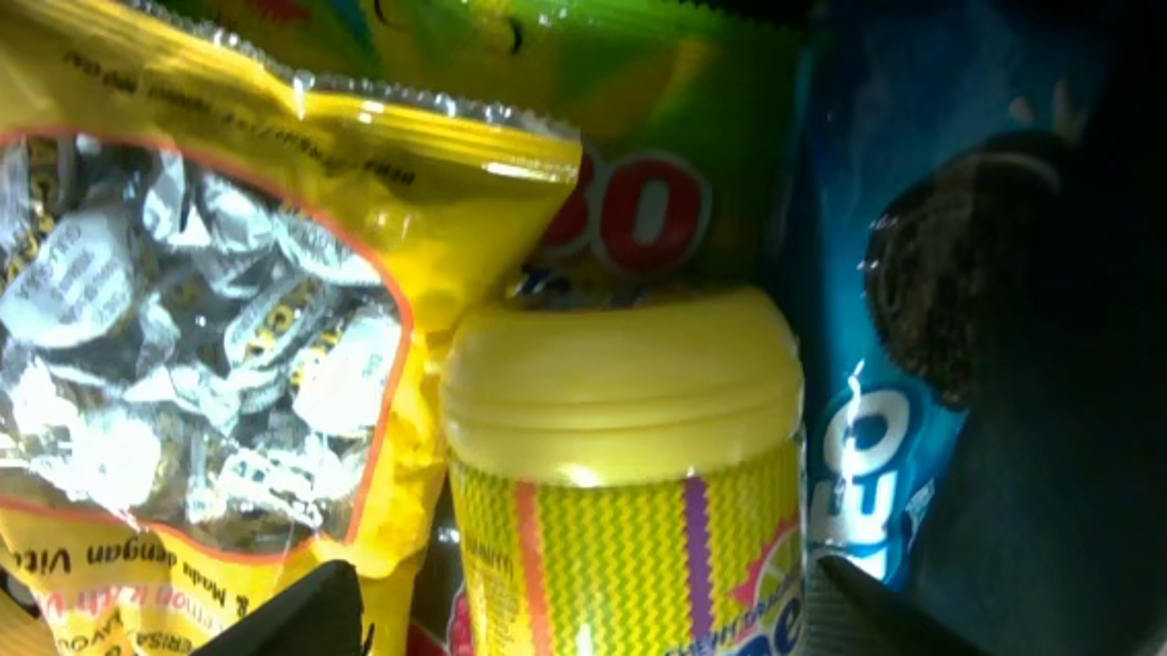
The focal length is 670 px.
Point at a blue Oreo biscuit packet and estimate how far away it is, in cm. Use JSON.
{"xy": [953, 83], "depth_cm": 8.9}
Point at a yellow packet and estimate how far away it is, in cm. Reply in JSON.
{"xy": [254, 219], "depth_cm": 11.0}
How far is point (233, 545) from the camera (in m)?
0.128
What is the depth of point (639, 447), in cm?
8.3
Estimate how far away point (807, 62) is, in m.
0.102
